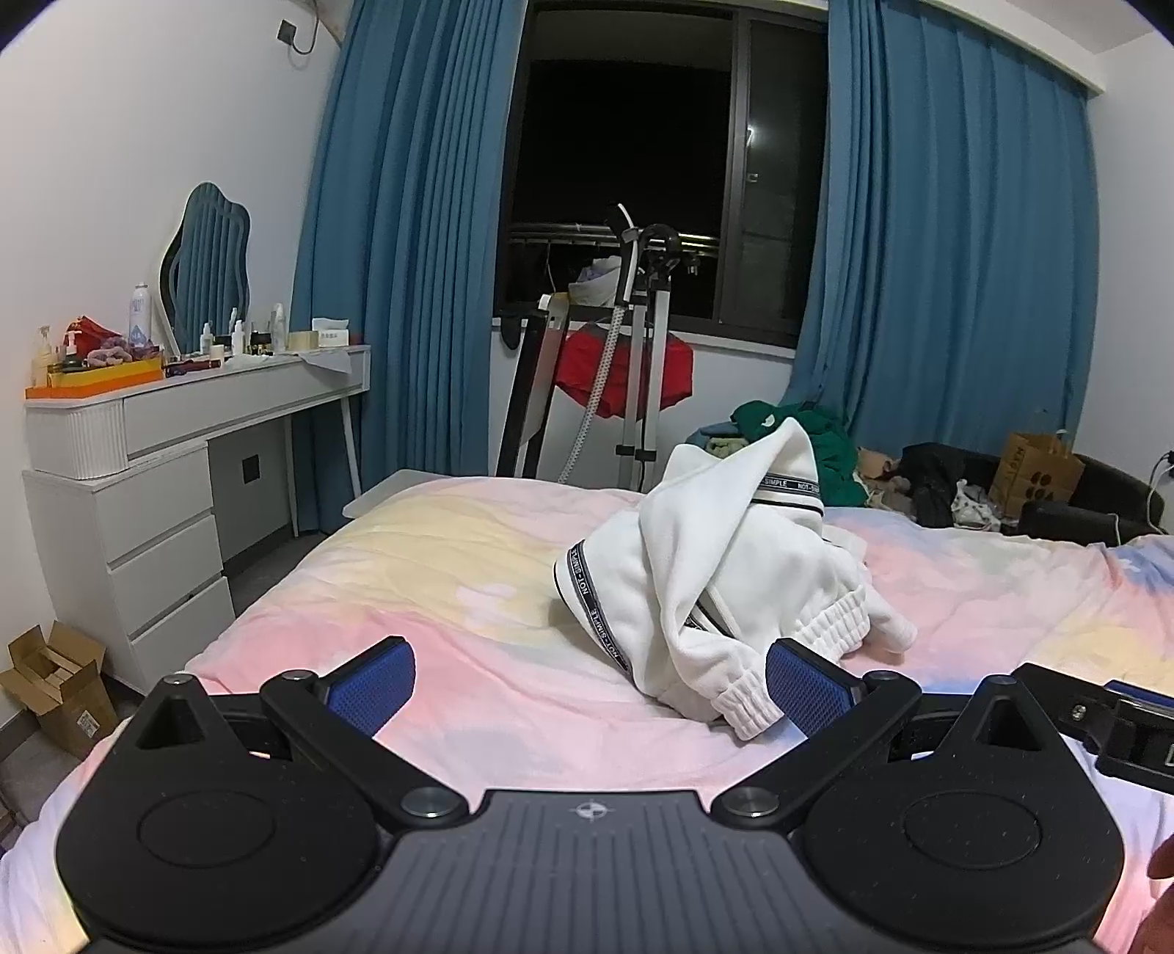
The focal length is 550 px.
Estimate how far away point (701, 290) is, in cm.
204.0
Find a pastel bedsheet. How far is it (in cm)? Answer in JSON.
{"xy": [515, 704], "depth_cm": 41.6}
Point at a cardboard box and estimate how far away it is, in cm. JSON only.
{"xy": [1037, 468], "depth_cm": 157.0}
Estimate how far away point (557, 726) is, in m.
0.40
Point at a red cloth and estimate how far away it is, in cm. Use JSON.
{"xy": [580, 356], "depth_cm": 154.0}
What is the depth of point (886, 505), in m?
1.53
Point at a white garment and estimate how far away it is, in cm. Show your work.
Location: (723, 564)
Edges: (608, 653), (822, 530)
Apparent size = √((822 − 608)² + (653 − 530)²) = 247 px
Real size ≈ 21.5 cm
Distance from the camera = focal length × real size ÷ apparent size = 550 × 21.5 ÷ 247 = 47.9 cm
